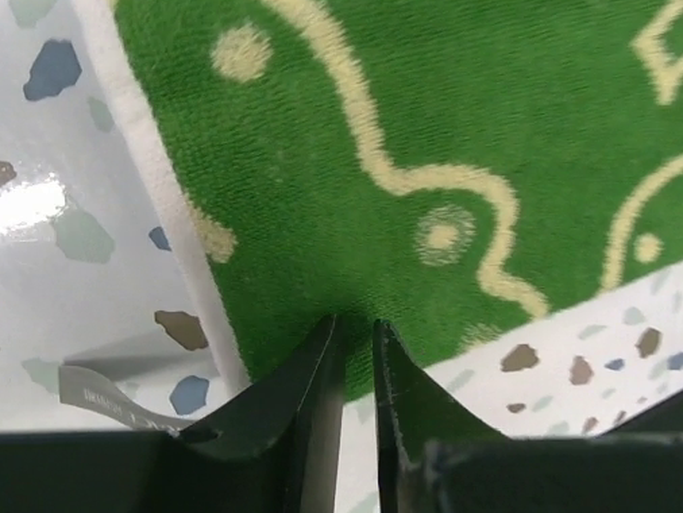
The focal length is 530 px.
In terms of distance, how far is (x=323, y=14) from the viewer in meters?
0.12

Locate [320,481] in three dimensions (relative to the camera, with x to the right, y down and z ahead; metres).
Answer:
(-0.004, 0.042, 0.099)

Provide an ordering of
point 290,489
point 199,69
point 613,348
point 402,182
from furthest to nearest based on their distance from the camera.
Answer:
point 613,348 > point 402,182 > point 199,69 > point 290,489

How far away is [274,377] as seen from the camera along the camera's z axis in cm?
10.0

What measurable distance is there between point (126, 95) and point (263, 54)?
3.2 cm

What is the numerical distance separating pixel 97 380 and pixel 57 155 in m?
0.07

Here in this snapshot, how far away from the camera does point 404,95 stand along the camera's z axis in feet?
0.44

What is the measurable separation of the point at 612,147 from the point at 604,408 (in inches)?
6.07

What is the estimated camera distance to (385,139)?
140 mm

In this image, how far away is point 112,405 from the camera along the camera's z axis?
0.17m

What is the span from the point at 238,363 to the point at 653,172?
0.15m

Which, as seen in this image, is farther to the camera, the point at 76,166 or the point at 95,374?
the point at 95,374

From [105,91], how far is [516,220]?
0.12 metres

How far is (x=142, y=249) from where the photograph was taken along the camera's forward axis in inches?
5.92

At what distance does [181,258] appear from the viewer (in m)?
0.14

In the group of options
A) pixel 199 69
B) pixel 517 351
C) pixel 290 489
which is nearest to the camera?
pixel 290 489

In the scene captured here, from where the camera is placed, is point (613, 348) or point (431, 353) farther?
point (613, 348)

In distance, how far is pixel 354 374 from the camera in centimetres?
16.5

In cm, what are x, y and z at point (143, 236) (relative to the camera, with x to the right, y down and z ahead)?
(-5.4, -0.5, 14.9)

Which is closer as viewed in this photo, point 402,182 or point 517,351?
point 402,182

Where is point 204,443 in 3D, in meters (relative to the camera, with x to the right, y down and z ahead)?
(-0.017, 0.024, 0.068)

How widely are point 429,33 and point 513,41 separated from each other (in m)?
0.03

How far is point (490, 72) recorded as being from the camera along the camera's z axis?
0.458 ft
